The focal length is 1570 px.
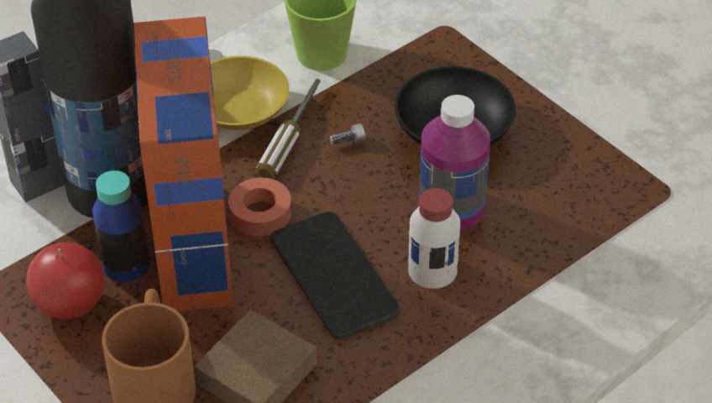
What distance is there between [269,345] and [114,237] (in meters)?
0.18

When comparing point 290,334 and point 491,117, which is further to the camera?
point 491,117

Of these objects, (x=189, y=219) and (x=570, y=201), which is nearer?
(x=189, y=219)

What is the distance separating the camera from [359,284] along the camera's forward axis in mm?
1458

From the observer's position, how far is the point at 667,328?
1.43 m

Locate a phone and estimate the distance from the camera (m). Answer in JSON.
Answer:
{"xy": [335, 274], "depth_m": 1.466}

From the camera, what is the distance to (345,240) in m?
1.50

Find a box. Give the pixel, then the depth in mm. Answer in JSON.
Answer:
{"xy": [255, 362], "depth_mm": 1372}

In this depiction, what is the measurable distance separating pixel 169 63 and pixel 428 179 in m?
0.28

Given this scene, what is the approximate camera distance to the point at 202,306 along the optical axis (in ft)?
4.74

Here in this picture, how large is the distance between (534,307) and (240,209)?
0.971 ft

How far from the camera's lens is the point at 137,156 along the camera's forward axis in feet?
4.88

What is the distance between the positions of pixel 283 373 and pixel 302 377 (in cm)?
3.0

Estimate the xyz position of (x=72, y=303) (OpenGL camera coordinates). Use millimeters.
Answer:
(-253, -91, -1403)

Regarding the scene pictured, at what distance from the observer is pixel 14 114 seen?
1465 mm

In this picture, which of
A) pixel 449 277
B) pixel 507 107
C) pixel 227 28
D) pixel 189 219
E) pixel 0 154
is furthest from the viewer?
pixel 227 28

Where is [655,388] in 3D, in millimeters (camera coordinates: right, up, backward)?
(485, -302, -2543)

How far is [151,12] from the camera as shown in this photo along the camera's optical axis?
3.21 meters

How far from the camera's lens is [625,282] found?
1.47 meters
